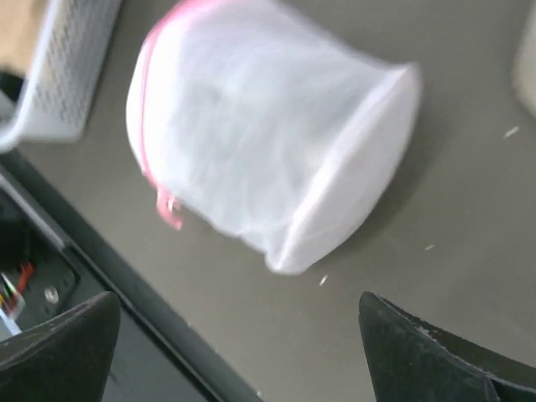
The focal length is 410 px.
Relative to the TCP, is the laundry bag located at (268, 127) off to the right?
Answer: Yep.
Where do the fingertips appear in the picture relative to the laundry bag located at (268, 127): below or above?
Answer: The fingertips appear below the laundry bag located at (268, 127) in the picture.
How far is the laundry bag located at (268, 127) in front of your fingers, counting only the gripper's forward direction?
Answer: The laundry bag located at (268, 127): 0.13 metres.
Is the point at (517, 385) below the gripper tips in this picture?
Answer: Yep.
